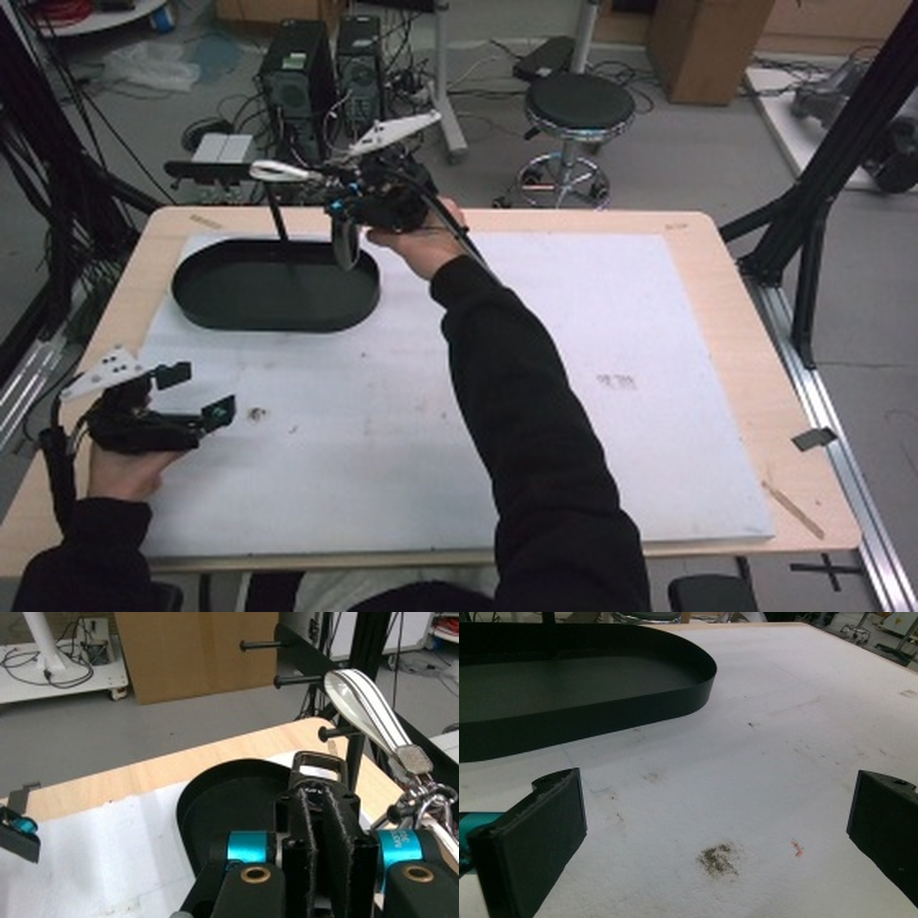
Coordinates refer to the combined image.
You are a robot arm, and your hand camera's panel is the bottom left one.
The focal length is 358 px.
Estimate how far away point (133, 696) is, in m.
1.831
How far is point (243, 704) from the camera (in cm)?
181.8
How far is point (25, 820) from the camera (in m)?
0.292
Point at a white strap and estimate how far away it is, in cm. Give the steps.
Pixel: (369, 703)
Opposite edges: (362, 734), (393, 712)
Apparent size = sqrt((393 - 362)^2 + (734 - 712)^2) = 38 px
Physical size: about 1.9 cm
Depth = focal length * physical size / apparent size = 358 * 1.9 / 38 = 17.9 cm
